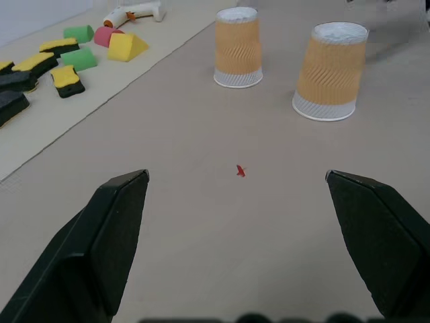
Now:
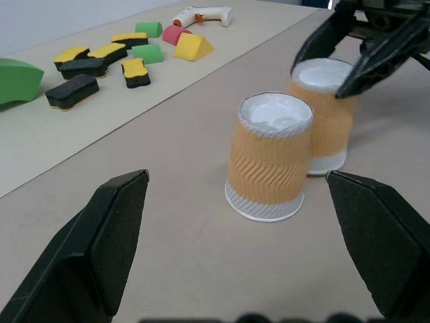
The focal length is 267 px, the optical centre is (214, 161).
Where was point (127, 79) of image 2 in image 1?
[59, 89]
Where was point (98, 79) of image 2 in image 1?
[26, 93]
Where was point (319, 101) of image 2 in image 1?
moved
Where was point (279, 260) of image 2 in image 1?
[229, 241]
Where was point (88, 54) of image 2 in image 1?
[12, 69]
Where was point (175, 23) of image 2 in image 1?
[105, 25]
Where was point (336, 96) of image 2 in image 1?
moved
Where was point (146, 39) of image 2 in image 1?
[76, 44]
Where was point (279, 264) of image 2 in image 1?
[230, 245]
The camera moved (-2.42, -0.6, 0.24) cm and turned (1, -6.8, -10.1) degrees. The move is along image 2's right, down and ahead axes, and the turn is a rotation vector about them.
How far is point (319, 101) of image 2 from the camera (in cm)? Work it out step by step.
In image 1: it moved, so can't triangulate
Depth by eye: about 21.1 cm
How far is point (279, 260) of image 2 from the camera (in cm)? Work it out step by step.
In image 1: (229, 241)
Lens distortion: small
With the camera's turn undone = (229, 241) rotated by (-1, 6.8, 10.1) degrees = (246, 251)
Parallax in x = 246 - 279 = -33 px
Pixels from centre = 246 - 214 = 32 px
Depth = (focal length * move right - pixels from centre * move ahead) / parallax = (267 * (-2.42) - 32 * 0.24) / (-33) = (-646.14 - 7.68) / (-33) = -653.82 / (-33) = 19.8 cm
